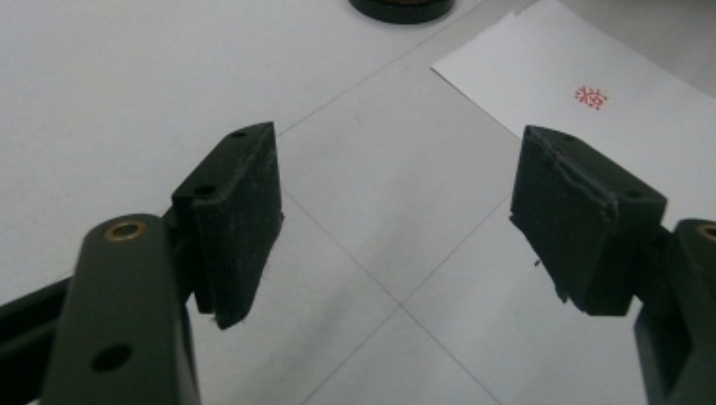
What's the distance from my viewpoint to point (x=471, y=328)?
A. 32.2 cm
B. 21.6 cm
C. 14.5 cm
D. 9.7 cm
C

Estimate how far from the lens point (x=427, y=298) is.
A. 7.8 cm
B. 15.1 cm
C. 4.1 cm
B

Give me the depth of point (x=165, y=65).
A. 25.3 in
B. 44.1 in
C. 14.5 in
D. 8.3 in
D

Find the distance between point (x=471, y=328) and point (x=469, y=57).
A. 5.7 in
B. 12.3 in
A

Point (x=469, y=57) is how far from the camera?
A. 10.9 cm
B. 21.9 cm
B

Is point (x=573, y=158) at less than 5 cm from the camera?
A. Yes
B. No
B

